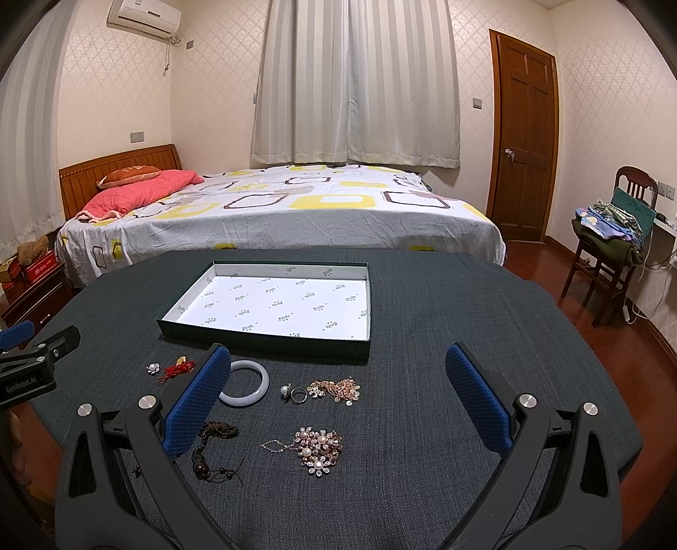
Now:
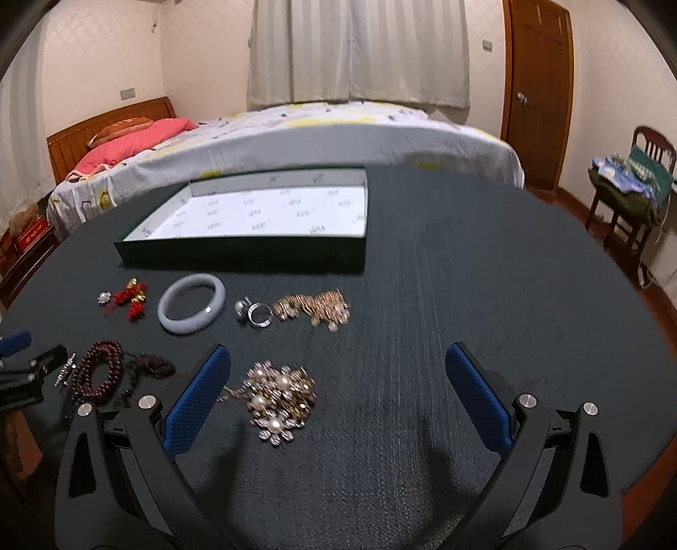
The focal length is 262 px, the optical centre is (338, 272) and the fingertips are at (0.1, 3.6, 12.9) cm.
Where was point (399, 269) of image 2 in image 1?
[393, 359]
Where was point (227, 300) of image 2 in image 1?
[270, 382]
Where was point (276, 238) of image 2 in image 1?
[303, 339]
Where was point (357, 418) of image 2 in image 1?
[367, 458]
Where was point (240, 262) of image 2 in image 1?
[275, 352]
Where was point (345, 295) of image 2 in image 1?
[356, 381]
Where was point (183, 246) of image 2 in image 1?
[224, 335]
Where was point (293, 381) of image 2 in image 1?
[328, 438]
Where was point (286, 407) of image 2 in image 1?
[324, 454]
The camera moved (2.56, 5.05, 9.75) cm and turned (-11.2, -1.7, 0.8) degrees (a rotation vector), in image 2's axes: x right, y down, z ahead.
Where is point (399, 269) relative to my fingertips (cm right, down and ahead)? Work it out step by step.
In image 1: (393, 359)
Lens distortion: too large to triangulate
Depth by eye: about 23.8 cm
Right of the camera: about 5.7 cm
Down from the camera: about -0.3 cm
Offset = (right, down, depth) - fingertips = (5.7, -0.3, 23.8) - (0.1, 3.6, 12.9) = (5.6, -3.9, 10.9) cm
Between the fingers? no
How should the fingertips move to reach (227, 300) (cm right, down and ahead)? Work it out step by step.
In image 1: (270, 382)
Lens distortion: small
Corrected for the turn = (270, 382) rotated by (11.2, 1.7, -0.8) degrees = (283, 326)
Shift in x = 283 - 227 = 56 px
Pixels from centre = 283 - 338 = -55 px
Depth = (focal length * move right - pixels from centre * move ahead) / shift = (262 * 2.56 - (-55) * 9.75) / 56 = (670.72 - (-536.25)) / 56 = 1206.97 / 56 = 21.6 cm
Right of the camera: about -9.8 cm
Down from the camera: about 2.4 cm
Offset = (right, down, depth) - fingertips = (-9.8, 2.4, 21.6) - (0.1, 3.6, 12.9) = (-9.9, -1.2, 8.7) cm
Between the fingers? no
